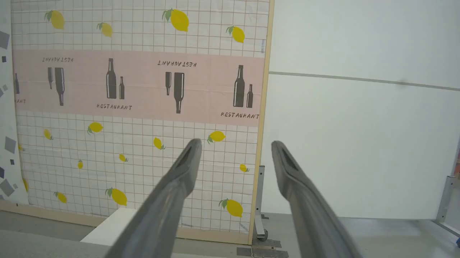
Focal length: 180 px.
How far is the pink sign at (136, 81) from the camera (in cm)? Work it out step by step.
Real size ≈ 30.0 cm
Edges: (134, 117), (138, 51)
Apparent size = √((138 - 134)² + (117 - 51)²) = 66 px
Depth = focal length · real size / apparent size = 180 · 30.0 / 66 = 81.8 cm
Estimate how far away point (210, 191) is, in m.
0.857
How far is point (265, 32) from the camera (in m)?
0.763
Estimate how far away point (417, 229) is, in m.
1.033
